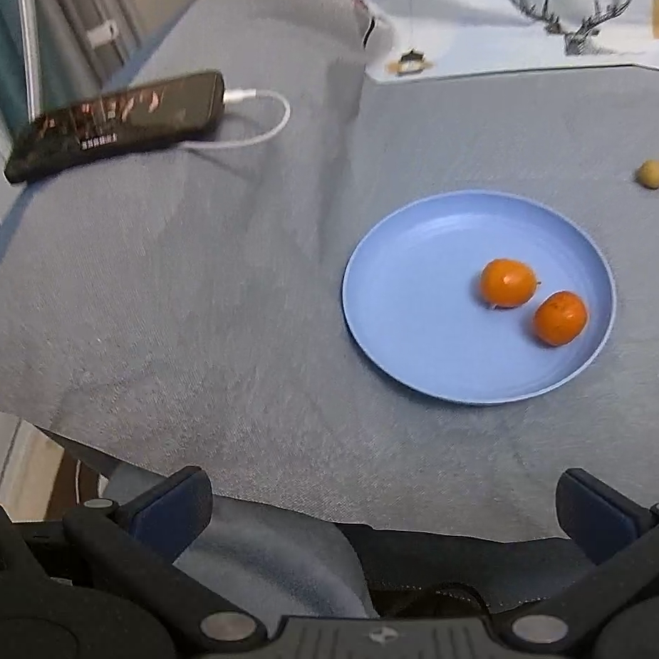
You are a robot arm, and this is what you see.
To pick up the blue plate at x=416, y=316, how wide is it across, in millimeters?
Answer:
About 200 millimeters
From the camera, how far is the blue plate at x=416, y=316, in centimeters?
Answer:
About 38.8 centimeters
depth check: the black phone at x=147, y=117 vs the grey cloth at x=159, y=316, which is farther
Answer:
The black phone
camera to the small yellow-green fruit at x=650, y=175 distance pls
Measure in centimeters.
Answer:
About 44.8 centimeters
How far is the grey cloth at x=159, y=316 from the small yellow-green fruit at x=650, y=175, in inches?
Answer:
About 17.4 inches
